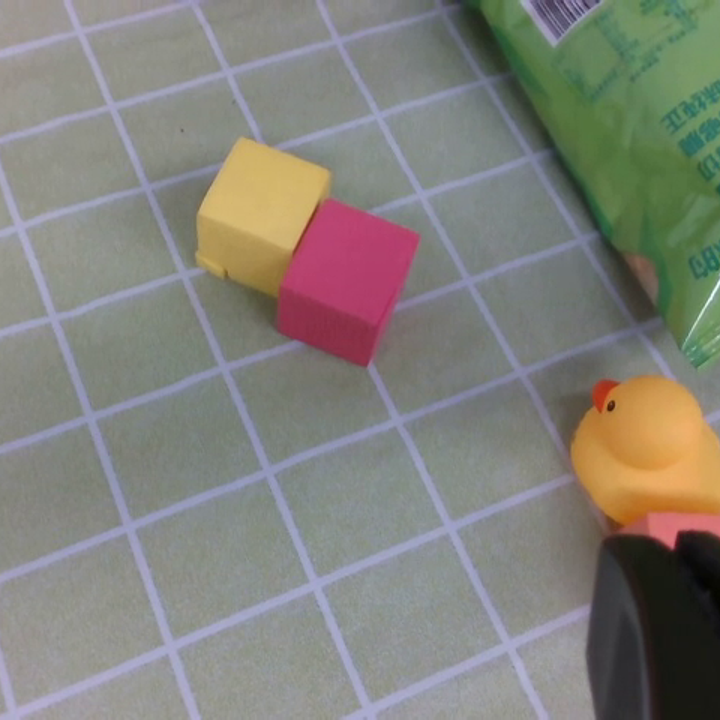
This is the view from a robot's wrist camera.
Looking from the bottom of the picture upward, is the pink cube located at (348, 270) seen earlier than the yellow duck?
no
Trimming the picture strip by strip from its top, does the yellow duck survive longer than the pink cube located at (348, 270)?
yes
Would denying that the yellow duck is to the left of the pink cube located at (348, 270) be a mistake?
no
If the pink cube located at (348, 270) is struck on the side facing toward the yellow duck, which way does it get knocked from the camera's view, right or left?
left
